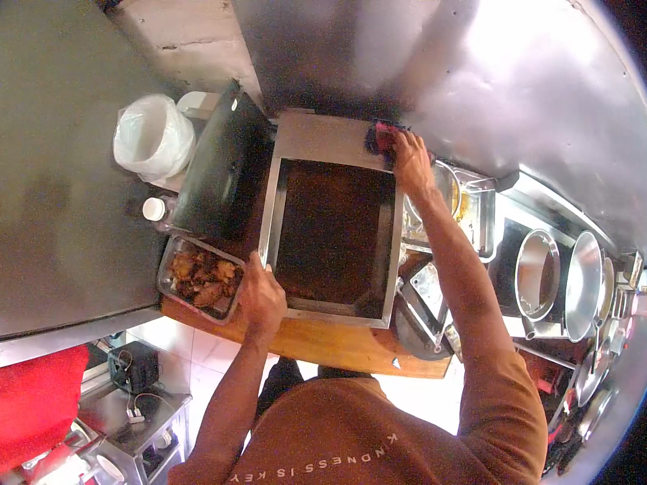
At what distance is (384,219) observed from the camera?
651 mm

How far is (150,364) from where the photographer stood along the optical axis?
44.36 inches

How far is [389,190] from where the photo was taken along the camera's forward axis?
64.9 cm

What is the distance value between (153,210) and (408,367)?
0.75 m

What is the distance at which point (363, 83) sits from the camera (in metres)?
0.52

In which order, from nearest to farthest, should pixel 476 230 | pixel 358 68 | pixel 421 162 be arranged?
pixel 421 162 → pixel 358 68 → pixel 476 230

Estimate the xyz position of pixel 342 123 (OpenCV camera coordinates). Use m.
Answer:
(0.047, -0.266, 0.513)

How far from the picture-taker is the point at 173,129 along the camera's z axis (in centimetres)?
33.1

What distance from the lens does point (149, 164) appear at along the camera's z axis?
0.33 meters

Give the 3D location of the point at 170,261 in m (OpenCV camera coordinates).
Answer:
(-0.426, 0.055, 0.604)

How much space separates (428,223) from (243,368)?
1.337 feet

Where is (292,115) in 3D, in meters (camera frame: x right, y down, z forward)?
(-0.063, -0.280, 0.496)

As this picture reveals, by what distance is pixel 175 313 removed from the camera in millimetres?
606

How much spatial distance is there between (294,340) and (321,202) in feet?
1.26

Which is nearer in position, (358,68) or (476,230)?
(358,68)

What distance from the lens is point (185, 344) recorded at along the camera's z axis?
1290mm

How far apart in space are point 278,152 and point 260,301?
12.03 inches

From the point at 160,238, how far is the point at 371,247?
567 mm

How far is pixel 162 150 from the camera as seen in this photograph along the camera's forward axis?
0.33 meters

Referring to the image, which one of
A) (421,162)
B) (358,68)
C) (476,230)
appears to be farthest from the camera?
(476,230)

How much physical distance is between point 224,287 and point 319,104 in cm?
51.4

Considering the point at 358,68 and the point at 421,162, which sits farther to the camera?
the point at 358,68
